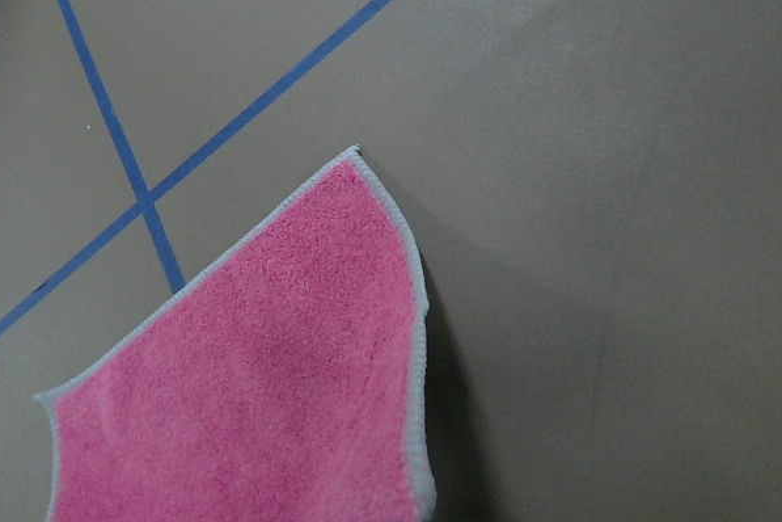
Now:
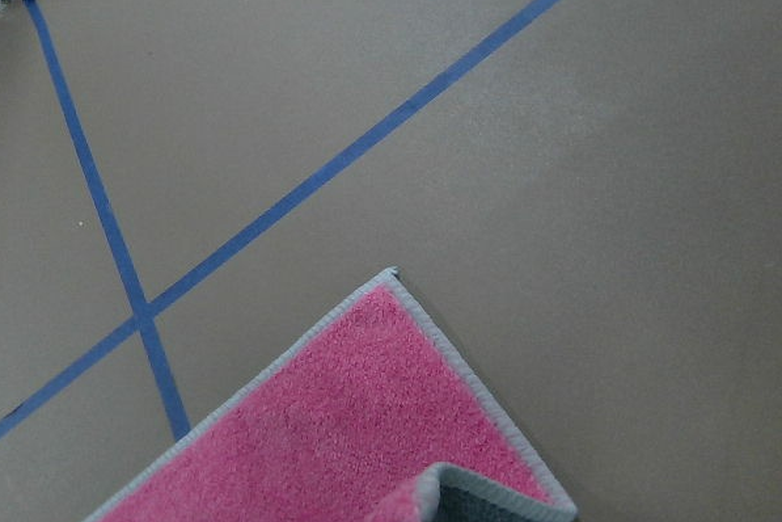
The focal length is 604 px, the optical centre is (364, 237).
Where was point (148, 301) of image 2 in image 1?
[149, 189]
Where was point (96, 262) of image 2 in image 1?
[103, 159]
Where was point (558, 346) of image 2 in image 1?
[487, 203]
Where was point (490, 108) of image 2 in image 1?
[442, 3]
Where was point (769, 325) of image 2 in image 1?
[658, 175]
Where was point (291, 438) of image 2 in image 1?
[268, 288]
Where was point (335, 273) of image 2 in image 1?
[307, 154]
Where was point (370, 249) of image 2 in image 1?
[336, 132]
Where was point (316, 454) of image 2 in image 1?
[287, 298]
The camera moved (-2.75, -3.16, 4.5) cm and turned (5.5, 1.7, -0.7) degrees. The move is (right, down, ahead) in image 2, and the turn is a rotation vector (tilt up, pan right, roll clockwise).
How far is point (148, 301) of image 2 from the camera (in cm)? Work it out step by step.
Same point in image 1: (149, 189)
Lens distortion: small
Corrected for the turn = (149, 189) rotated by (-5.5, -1.7, 0.7) degrees = (130, 244)
Parallax in y = 244 - 301 = -57 px
Pixels from centre = 244 - 237 = 7 px
Depth = (focal length * move down - pixels from centre * move ahead) / parallax = (604 * (-3.16) - 7 * 4.5) / (-57) = (-1908.64 - 31.5) / (-57) = -1940.14 / (-57) = 34.0 cm
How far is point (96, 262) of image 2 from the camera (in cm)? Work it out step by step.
Same point in image 1: (103, 159)
Lens distortion: small
Corrected for the turn = (103, 159) rotated by (-5.5, -1.7, 0.7) degrees = (84, 213)
Parallax in y = 213 - 262 = -49 px
Pixels from centre = 213 - 237 = -24 px
Depth = (focal length * move down - pixels from centre * move ahead) / parallax = (604 * (-3.16) - (-24) * 4.5) / (-49) = (-1908.64 - (-108)) / (-49) = -1800.64 / (-49) = 36.7 cm
